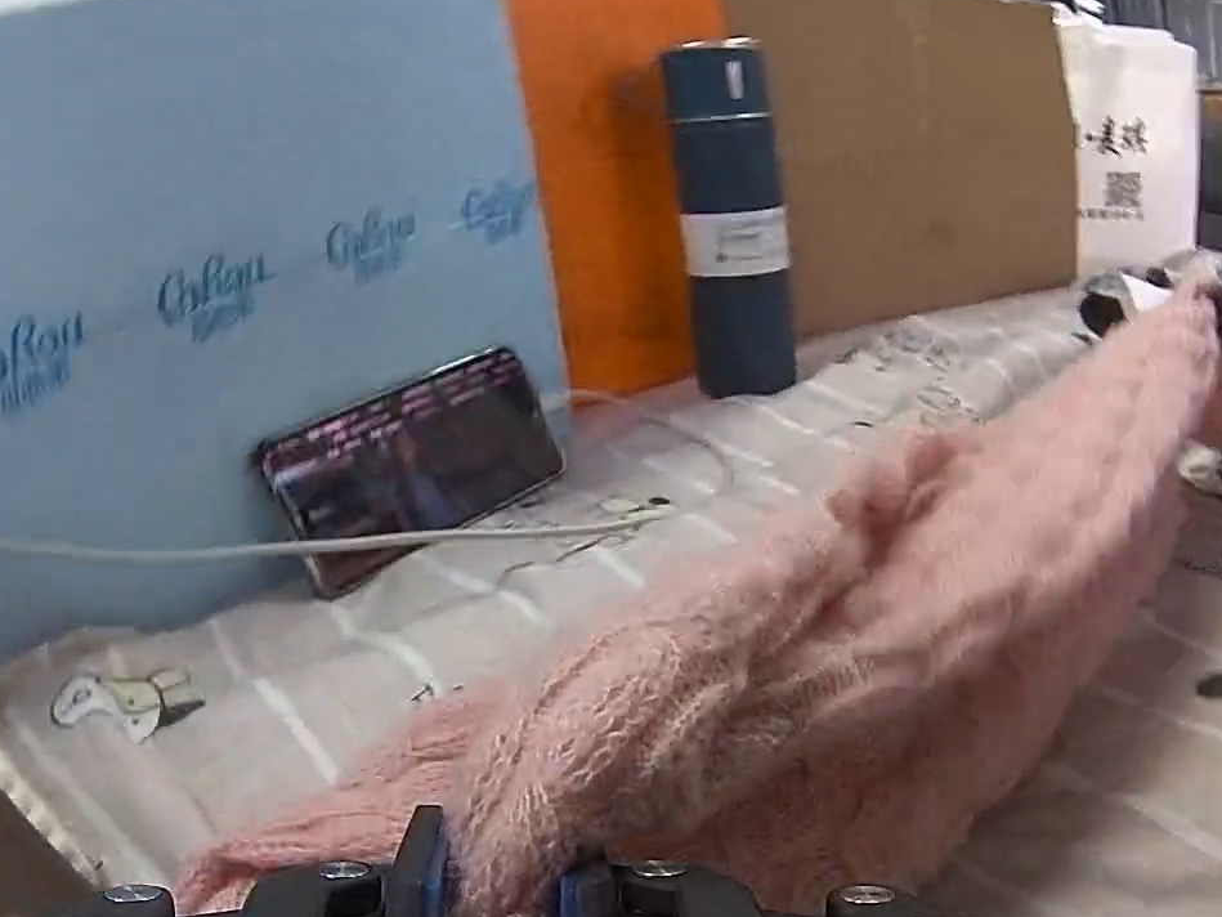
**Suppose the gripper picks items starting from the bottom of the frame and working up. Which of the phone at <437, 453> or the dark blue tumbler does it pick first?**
The phone

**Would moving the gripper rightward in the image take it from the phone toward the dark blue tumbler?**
Yes

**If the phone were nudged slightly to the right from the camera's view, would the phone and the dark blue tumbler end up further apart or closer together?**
Closer together

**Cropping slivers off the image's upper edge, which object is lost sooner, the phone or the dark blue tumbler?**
The dark blue tumbler

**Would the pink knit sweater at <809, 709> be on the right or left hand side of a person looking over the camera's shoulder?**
Right

